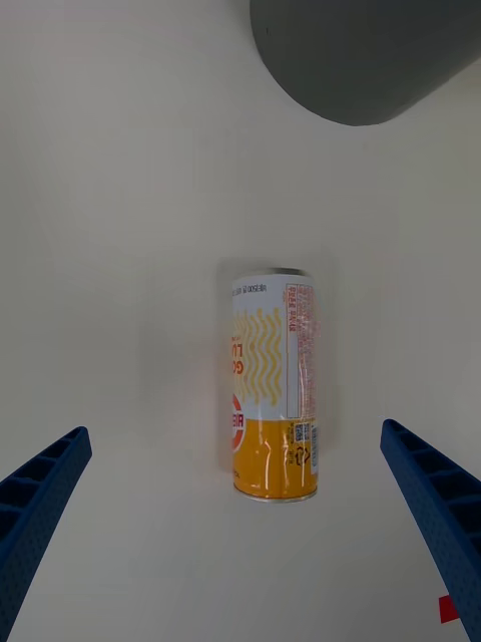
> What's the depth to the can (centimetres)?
Close to 22.2 cm.
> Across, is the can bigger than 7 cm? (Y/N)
N
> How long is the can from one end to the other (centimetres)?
It measures roughly 13.1 cm.
